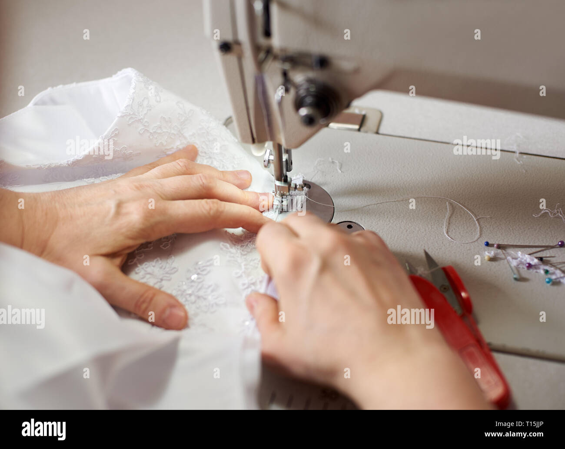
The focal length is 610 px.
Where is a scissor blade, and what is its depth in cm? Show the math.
Position in the image: (442, 283)
Endpoints: (423, 249), (460, 314)
Apparent size = sqrt((460 - 423)^2 + (314 - 249)^2) = 75 px
True size: about 4.6 cm
Depth = focal length * true size / apparent size = 610 * 4.6 / 75 = 37.4 cm
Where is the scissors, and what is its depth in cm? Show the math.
Position in the image: (460, 327)
Endpoints: (424, 250), (506, 406)
Apparent size = sqrt((506 - 424)^2 + (406 - 250)^2) = 176 px
True size: about 10.1 cm
Depth = focal length * true size / apparent size = 610 * 10.1 / 176 = 35.0 cm
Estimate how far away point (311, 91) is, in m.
0.339
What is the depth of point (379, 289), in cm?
33.2
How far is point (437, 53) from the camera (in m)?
0.324
